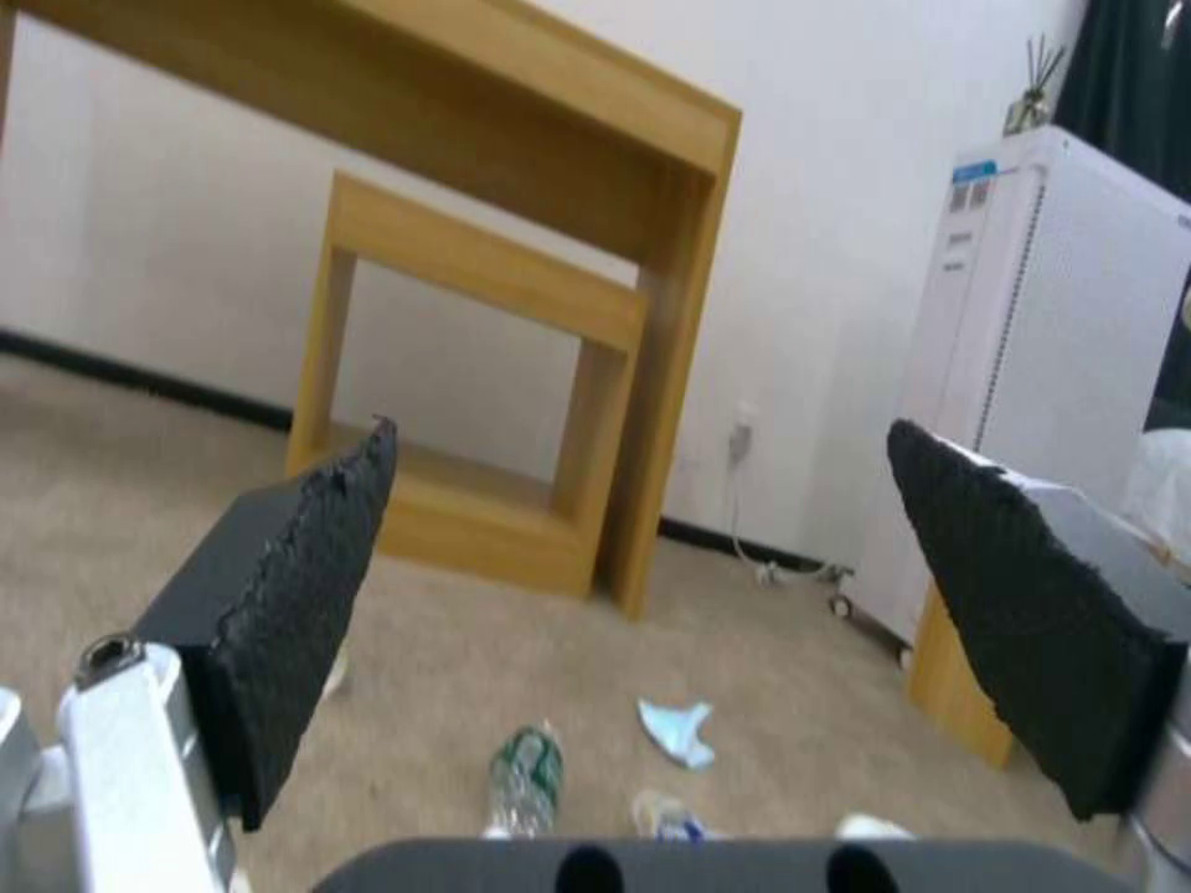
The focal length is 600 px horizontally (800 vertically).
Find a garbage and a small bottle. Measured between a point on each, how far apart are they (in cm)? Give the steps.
Garbage: at (671, 727), depth: about 87.6 cm
Small bottle: at (527, 767), depth: about 64.8 cm
Offset across the image: about 19.1 cm
Depth offset = 87.6 - 64.8 = 22.8 cm
Distance = sqrt(offset across the image^2 + depth offset^2) = sqrt(19.1^2 + 22.8^2) = 29.7 cm
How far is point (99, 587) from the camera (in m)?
0.766
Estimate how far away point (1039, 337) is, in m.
1.458
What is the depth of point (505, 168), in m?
1.380
